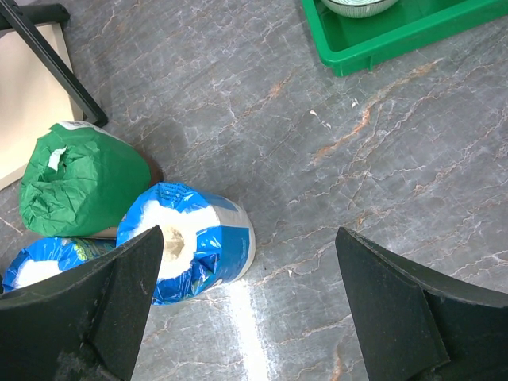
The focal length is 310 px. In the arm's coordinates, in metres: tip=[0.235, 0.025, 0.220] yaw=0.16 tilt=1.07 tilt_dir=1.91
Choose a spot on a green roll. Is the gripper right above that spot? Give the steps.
Green roll: pixel (83, 178)
Going straight down, the gripper lands at: (308, 240)
Offset right in the picture ≈ -0.200 m
Offset up in the picture ≈ 0.061 m
Picture right, in the arm's axes = (cos(yaw), sin(yaw)) = (cos(0.16), sin(0.16)) = (0.987, 0.159)
Picture up, in the arm's axes = (-sin(yaw), cos(yaw)) = (-0.159, 0.987)
Move = offset right × picture right + offset up × picture up = -0.200 × (0.987, 0.159) + 0.061 × (-0.159, 0.987) = (-0.207, 0.028) m
New position = tip + move = (0.235, 0.025) + (-0.207, 0.028) = (0.028, 0.053) m
Distance to move = √((-0.207)² + 0.028²) = 0.209 m
Lined up (within 0.02 m)? 0.209 ≥ 0.02, so no
